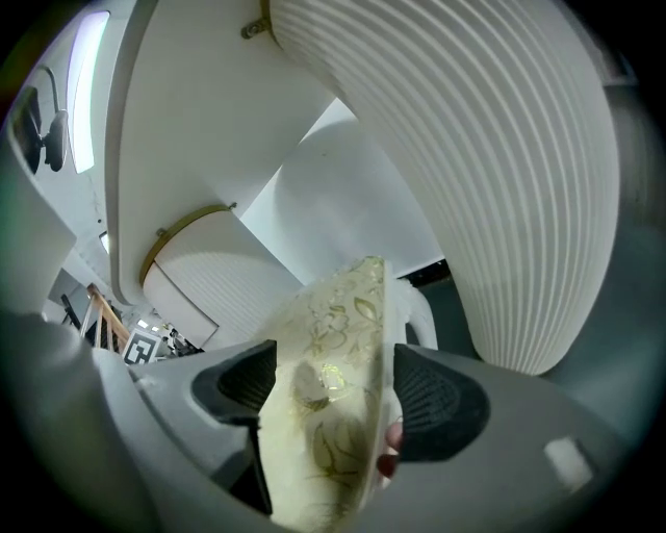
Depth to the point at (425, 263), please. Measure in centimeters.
about 56.1 centimeters

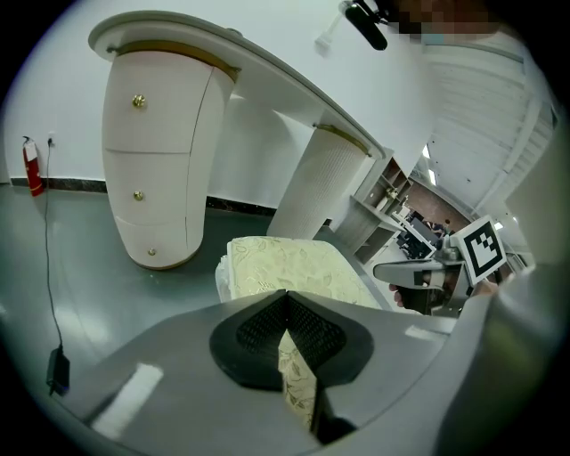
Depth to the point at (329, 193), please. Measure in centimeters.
about 61.9 centimeters

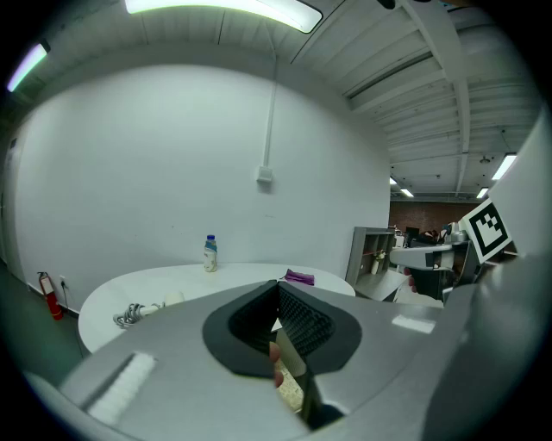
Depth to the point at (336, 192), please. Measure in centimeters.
about 112.4 centimeters

